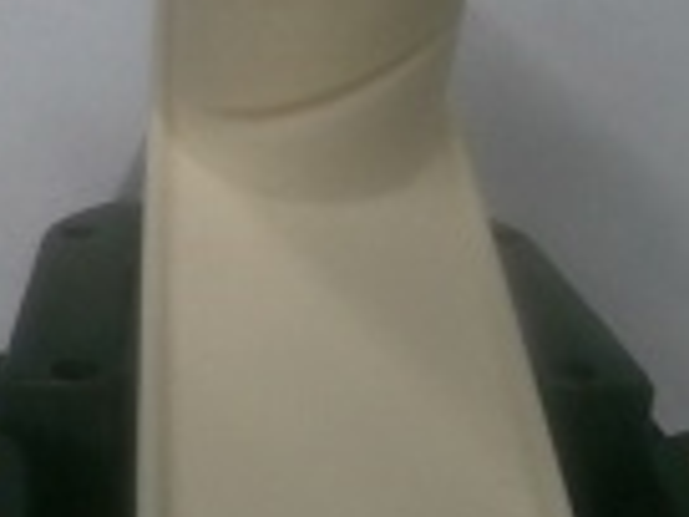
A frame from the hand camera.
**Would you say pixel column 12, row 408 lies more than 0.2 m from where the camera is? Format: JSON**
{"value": false}

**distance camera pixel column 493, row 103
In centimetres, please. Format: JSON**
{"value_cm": 19.8}

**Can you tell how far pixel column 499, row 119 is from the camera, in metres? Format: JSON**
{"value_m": 0.196}

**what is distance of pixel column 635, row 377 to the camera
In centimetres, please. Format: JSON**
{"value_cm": 8.7}

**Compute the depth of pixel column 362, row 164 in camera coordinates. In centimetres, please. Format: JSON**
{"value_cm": 9.5}

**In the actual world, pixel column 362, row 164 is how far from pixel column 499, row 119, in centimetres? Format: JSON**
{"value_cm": 10.5}

